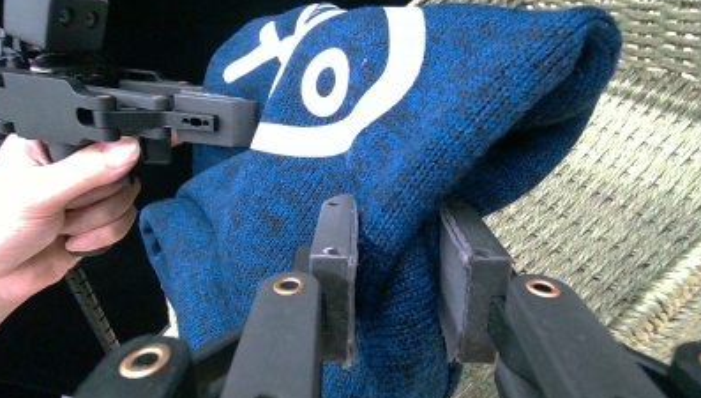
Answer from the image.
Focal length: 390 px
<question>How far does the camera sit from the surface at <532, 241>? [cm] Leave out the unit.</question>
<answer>27</answer>
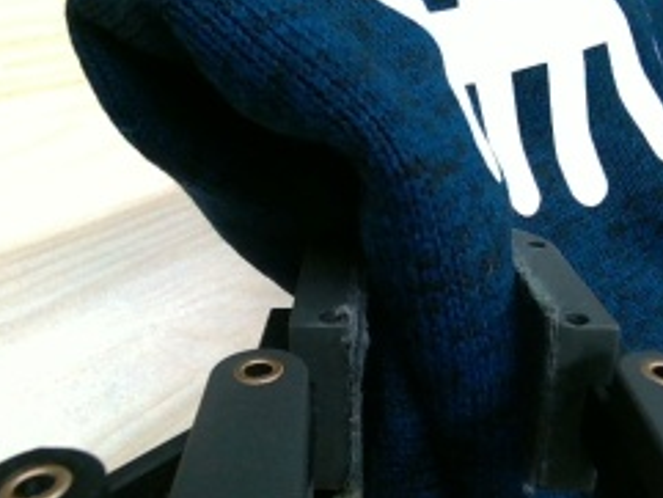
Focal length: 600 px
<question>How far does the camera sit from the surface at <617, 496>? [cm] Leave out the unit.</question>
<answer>7</answer>
